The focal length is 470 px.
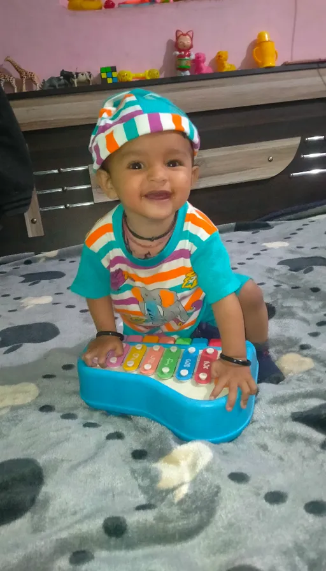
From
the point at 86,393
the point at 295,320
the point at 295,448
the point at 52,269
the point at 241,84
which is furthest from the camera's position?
the point at 241,84

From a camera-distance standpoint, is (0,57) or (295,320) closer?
(295,320)

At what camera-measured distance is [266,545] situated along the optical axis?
19.9 inches

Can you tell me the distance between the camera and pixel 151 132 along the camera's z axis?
675 mm

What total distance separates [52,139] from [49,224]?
33 centimetres

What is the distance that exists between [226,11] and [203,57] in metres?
0.29

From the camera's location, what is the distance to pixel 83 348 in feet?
3.34

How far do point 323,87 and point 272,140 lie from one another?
30cm

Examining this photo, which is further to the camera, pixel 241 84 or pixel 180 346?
pixel 241 84

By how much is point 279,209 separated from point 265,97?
49 centimetres

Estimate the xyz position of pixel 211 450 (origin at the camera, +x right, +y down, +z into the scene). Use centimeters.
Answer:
(7, 22, 63)

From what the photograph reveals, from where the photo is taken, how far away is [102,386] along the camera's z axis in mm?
759

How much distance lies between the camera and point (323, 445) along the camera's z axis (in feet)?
2.15

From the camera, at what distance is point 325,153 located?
2.16 metres

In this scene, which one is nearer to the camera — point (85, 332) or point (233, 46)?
point (85, 332)

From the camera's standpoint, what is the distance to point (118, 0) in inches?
79.7

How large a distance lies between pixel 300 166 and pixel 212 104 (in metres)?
0.52

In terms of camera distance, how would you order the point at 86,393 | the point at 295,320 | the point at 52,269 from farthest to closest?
1. the point at 52,269
2. the point at 295,320
3. the point at 86,393

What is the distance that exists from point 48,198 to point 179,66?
797 millimetres

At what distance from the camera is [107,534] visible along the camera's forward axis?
53 cm

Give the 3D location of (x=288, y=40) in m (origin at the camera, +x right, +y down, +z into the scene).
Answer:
(0.60, -1.18, 2.24)

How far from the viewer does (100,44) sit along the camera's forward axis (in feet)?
6.62

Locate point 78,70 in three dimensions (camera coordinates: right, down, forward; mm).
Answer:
(-365, -930, 2020)
